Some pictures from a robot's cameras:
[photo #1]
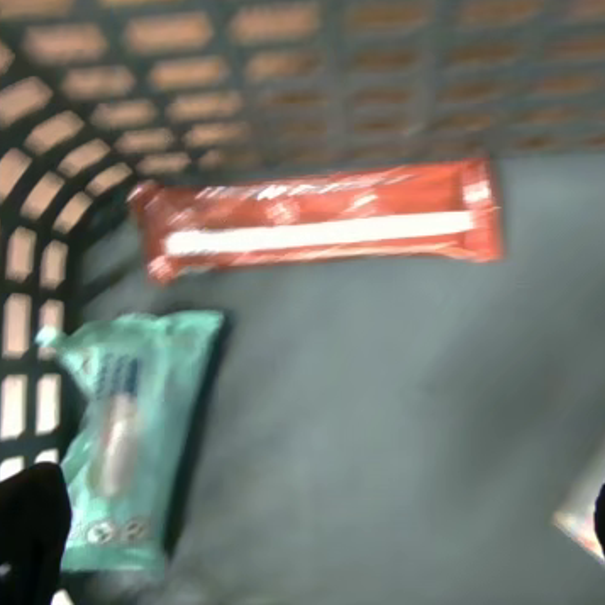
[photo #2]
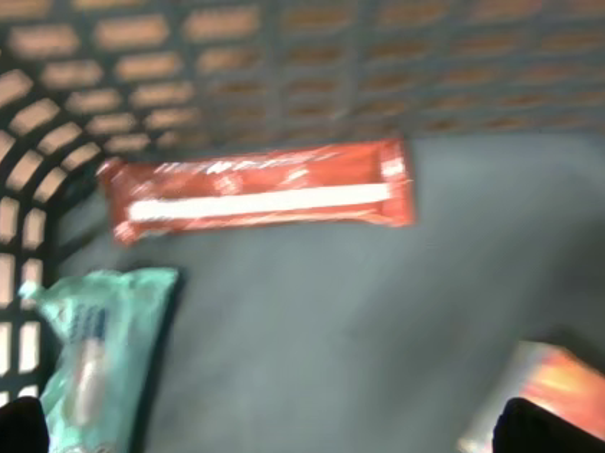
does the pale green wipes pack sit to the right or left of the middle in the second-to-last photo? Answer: Left
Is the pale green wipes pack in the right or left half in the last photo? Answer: Left
